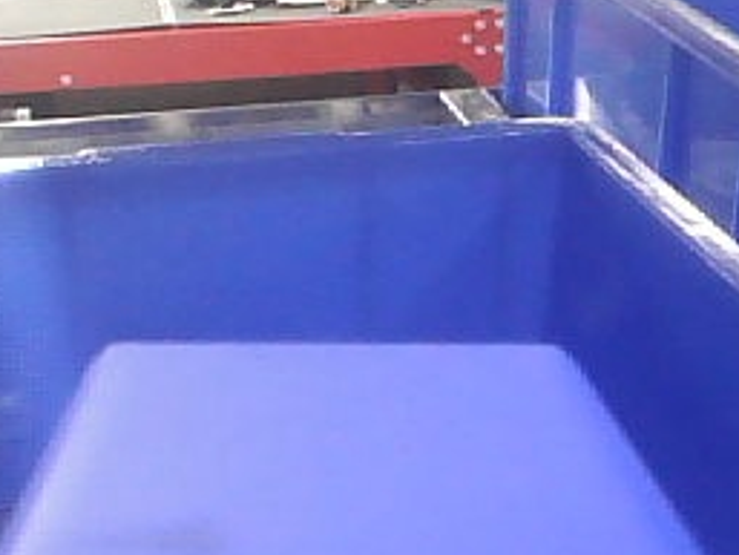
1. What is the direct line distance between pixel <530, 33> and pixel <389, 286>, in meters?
0.476
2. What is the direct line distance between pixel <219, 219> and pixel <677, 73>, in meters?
0.318
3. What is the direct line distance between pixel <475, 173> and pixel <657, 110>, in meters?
0.269
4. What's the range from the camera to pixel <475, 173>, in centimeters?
66.6
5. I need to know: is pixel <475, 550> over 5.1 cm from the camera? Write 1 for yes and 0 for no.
1
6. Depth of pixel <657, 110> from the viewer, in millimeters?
896
